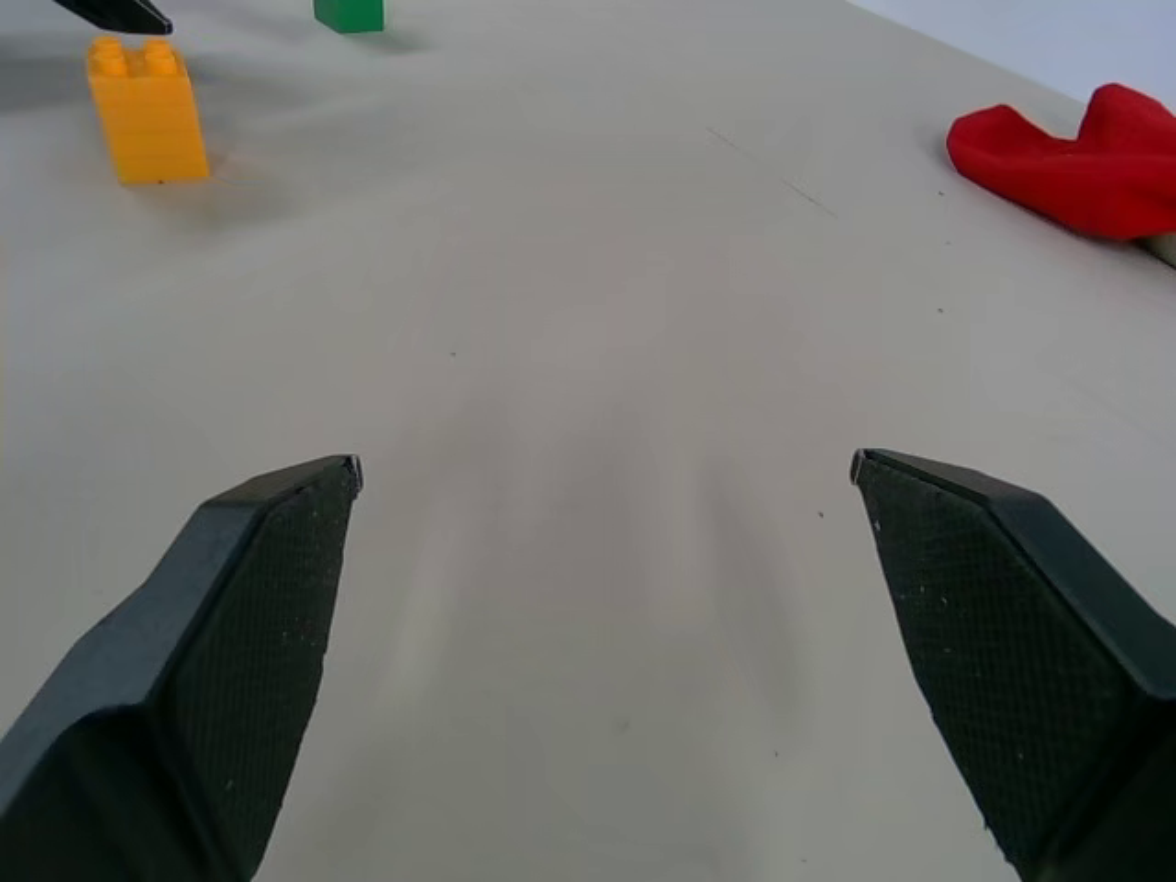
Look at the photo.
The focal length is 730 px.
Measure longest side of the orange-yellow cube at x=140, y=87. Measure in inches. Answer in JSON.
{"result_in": 1.7}
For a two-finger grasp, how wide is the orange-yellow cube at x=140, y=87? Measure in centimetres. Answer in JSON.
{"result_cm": 3.0}
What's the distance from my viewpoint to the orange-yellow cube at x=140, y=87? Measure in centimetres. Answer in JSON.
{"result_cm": 23.2}
